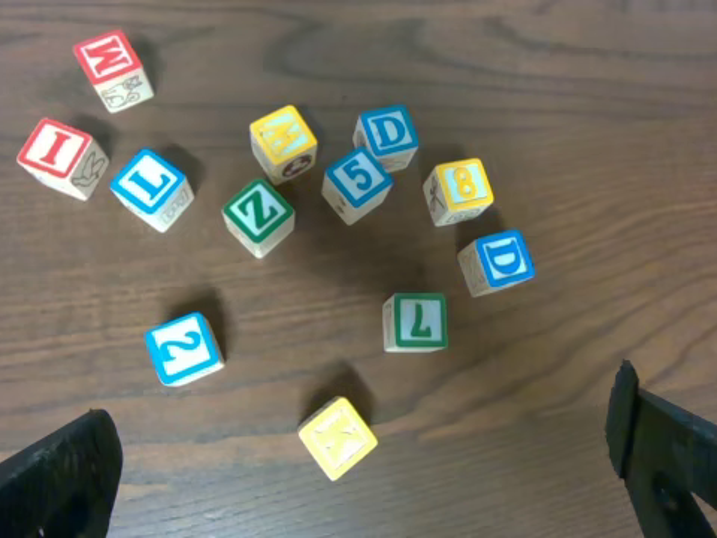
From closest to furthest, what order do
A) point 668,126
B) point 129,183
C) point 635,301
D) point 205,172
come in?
point 129,183 → point 205,172 → point 635,301 → point 668,126

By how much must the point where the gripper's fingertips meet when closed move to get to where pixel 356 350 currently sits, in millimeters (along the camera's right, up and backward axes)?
(0, -14, -196)

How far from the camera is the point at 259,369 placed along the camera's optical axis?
0.917 feet

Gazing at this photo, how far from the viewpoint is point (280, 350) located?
11.19 inches

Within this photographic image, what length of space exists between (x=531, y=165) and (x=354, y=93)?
0.134 meters

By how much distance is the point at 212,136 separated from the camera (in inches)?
12.21

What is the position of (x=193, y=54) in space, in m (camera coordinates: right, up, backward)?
(-0.111, 0.144, -0.322)

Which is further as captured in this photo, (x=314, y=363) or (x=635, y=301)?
(x=635, y=301)

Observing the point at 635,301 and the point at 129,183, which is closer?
the point at 129,183

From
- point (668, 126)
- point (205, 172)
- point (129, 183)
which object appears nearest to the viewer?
point (129, 183)

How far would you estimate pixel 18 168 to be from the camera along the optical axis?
0.936ft

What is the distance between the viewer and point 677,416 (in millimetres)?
79

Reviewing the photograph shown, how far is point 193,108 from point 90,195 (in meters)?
0.084

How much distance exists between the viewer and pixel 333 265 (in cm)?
30.2

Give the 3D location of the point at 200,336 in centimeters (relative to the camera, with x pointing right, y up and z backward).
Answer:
(-8.1, -3.5, -24.9)

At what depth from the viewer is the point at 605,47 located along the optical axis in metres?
0.382

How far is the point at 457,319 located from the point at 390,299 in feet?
0.181

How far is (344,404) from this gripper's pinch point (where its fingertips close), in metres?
0.162

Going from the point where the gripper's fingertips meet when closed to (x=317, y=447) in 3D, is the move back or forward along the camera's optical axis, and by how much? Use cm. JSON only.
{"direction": "forward", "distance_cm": 15.1}

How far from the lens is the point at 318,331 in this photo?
11.44 inches

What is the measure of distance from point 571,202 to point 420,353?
0.510 ft

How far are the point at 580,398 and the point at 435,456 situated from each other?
0.102 meters

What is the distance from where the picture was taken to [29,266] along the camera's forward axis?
27.3 centimetres

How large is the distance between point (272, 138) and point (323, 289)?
9.5cm

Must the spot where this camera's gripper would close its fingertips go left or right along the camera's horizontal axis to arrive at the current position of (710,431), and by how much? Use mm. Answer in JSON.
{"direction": "right", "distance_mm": 55}

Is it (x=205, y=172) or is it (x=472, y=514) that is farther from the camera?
(x=205, y=172)

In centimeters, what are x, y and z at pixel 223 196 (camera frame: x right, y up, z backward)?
(-8.4, 4.5, -30.1)
